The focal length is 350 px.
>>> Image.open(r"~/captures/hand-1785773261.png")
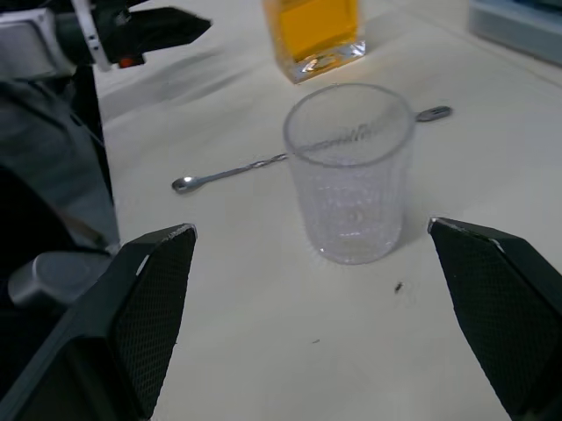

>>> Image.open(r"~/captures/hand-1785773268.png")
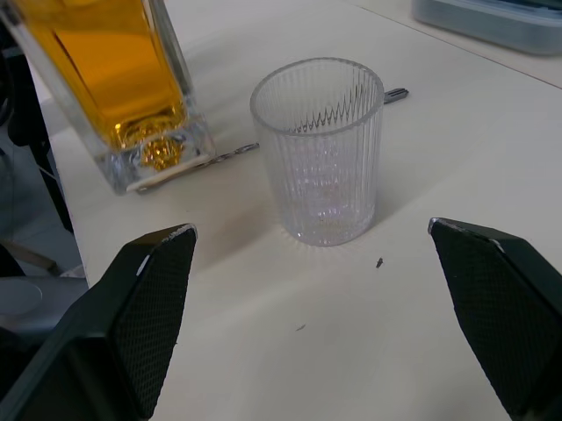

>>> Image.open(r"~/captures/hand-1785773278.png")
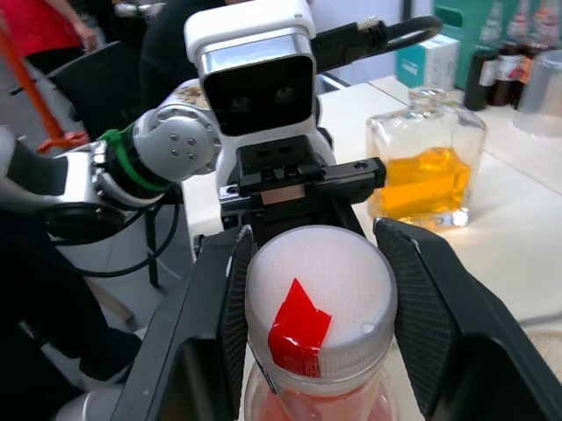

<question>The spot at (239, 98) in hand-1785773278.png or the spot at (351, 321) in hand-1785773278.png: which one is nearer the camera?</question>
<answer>the spot at (351, 321) in hand-1785773278.png</answer>
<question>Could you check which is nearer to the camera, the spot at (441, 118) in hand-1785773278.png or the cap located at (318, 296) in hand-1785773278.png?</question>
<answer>the cap located at (318, 296) in hand-1785773278.png</answer>
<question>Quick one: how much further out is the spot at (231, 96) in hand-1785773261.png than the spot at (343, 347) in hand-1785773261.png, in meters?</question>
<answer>0.182m</answer>
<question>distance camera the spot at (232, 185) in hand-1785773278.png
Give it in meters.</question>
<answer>0.154m</answer>
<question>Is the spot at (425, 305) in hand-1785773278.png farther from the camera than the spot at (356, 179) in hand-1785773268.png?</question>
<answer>no</answer>
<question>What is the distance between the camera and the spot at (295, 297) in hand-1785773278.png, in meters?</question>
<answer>0.079m</answer>
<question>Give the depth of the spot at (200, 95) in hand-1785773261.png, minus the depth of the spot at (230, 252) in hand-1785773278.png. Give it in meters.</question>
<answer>0.316m</answer>
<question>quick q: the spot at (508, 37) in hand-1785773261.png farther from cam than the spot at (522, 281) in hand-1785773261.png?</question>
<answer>yes</answer>
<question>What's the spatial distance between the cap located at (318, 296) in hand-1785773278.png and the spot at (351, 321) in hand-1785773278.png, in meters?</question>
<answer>0.009m</answer>
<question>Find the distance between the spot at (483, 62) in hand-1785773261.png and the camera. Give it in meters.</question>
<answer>0.334m</answer>
